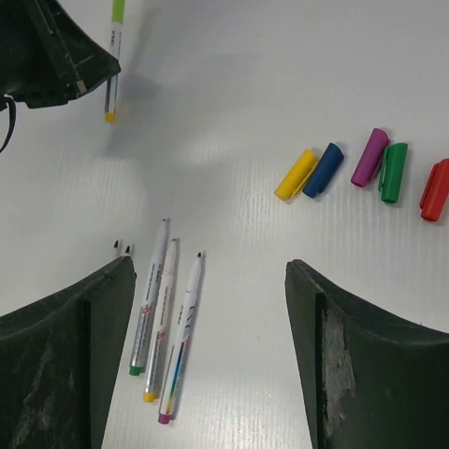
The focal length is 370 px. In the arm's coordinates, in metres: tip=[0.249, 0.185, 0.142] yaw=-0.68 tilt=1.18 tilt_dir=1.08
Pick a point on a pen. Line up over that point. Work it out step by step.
Pen: pixel (186, 312)
Spot straight below the gripper: (297, 287)
Error right in the picture ≈ -0.086 m
Error up in the picture ≈ -0.017 m
Picture right, in the arm's axes = (cos(yaw), sin(yaw)) = (cos(-0.68), sin(-0.68)) = (0.778, -0.629)
Picture up, in the arm's axes = (-sin(yaw), cos(yaw)) = (0.629, 0.778)
Move = error right · picture right + error up · picture up = -0.086 · (0.778, -0.629) + (-0.017) · (0.629, 0.778) = (-0.078, 0.041) m
New position = tip + move = (0.249, 0.185) + (-0.078, 0.041) = (0.171, 0.226) m
Distance to move = √((-0.078)² + 0.041²) = 0.088 m
Already lined up (within 0.02 m)? 0.088 ≥ 0.02, so no
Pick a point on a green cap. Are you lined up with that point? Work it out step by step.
Green cap: pixel (395, 156)
Spot straight below the gripper: (297, 287)
Error right in the picture ≈ 0.074 m
Error up in the picture ≈ 0.085 m
Picture right, in the arm's axes = (cos(yaw), sin(yaw)) = (cos(-0.68), sin(-0.68)) = (0.778, -0.629)
Picture up, in the arm's axes = (-sin(yaw), cos(yaw)) = (0.629, 0.778)
Move = error right · picture right + error up · picture up = 0.074 · (0.778, -0.629) + 0.085 · (0.629, 0.778) = (0.111, 0.020) m
New position = tip + move = (0.249, 0.185) + (0.111, 0.020) = (0.360, 0.205) m
Distance to move = √(0.111² + 0.020²) = 0.113 m
Lined up (within 0.02 m)? 0.113 ≥ 0.02, so no
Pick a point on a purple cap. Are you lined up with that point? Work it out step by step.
Purple cap: pixel (369, 164)
Spot straight below the gripper: (297, 287)
Error right in the picture ≈ 0.058 m
Error up in the picture ≈ 0.083 m
Picture right, in the arm's axes = (cos(yaw), sin(yaw)) = (cos(-0.68), sin(-0.68)) = (0.778, -0.629)
Picture up, in the arm's axes = (-sin(yaw), cos(yaw)) = (0.629, 0.778)
Move = error right · picture right + error up · picture up = 0.058 · (0.778, -0.629) + 0.083 · (0.629, 0.778) = (0.097, 0.028) m
New position = tip + move = (0.249, 0.185) + (0.097, 0.028) = (0.346, 0.213) m
Distance to move = √(0.097² + 0.028²) = 0.101 m
Lined up (within 0.02 m)? 0.101 ≥ 0.02, so no
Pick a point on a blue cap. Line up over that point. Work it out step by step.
Blue cap: pixel (327, 166)
Spot straight below the gripper: (297, 287)
Error right in the picture ≈ 0.029 m
Error up in the picture ≈ 0.087 m
Picture right, in the arm's axes = (cos(yaw), sin(yaw)) = (cos(-0.68), sin(-0.68)) = (0.778, -0.629)
Picture up, in the arm's axes = (-sin(yaw), cos(yaw)) = (0.629, 0.778)
Move = error right · picture right + error up · picture up = 0.029 · (0.778, -0.629) + 0.087 · (0.629, 0.778) = (0.077, 0.049) m
New position = tip + move = (0.249, 0.185) + (0.077, 0.049) = (0.326, 0.234) m
Distance to move = √(0.077² + 0.049²) = 0.091 m
Already lined up (within 0.02 m)? 0.091 ≥ 0.02, so no
